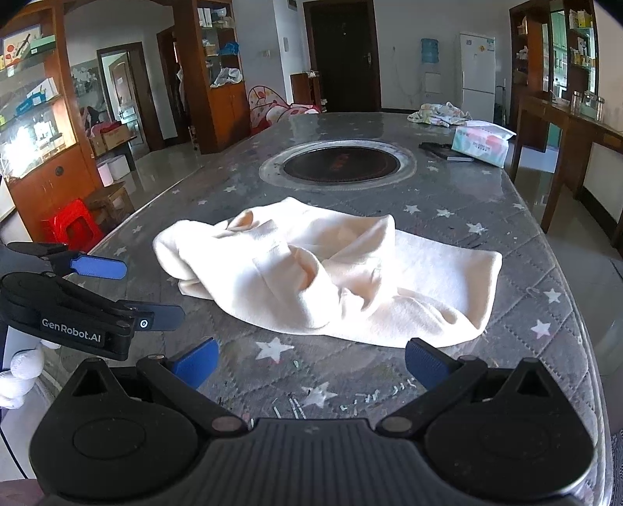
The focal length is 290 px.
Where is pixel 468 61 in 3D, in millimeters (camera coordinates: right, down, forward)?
(2052, -2709, 2611)

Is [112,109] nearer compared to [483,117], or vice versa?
[483,117]

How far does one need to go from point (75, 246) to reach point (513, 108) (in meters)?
5.124

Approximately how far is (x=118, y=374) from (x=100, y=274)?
0.656 ft

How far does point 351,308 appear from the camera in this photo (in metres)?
0.203

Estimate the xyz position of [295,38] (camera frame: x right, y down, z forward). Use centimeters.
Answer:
(-22.6, -332.9, 319.3)

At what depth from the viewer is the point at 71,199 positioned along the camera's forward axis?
152.5cm

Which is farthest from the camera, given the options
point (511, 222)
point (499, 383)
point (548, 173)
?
point (548, 173)

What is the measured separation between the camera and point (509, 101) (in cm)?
289.6

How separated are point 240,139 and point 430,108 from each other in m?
3.272

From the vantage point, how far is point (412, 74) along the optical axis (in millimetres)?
3361

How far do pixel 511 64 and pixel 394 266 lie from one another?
4700mm

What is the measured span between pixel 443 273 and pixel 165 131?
5141mm

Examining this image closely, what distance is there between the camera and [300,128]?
0.843 m

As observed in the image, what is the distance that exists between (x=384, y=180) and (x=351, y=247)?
265mm

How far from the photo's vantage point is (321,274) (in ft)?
0.629

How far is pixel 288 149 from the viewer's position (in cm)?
66.7

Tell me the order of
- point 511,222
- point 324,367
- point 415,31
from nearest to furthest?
point 324,367
point 511,222
point 415,31

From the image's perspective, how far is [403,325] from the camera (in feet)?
0.668

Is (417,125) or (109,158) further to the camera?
(109,158)

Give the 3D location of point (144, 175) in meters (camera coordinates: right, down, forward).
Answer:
(-2.163, -1.220, 3.167)

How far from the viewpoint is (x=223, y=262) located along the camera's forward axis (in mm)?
229

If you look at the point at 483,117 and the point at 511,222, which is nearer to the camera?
the point at 511,222
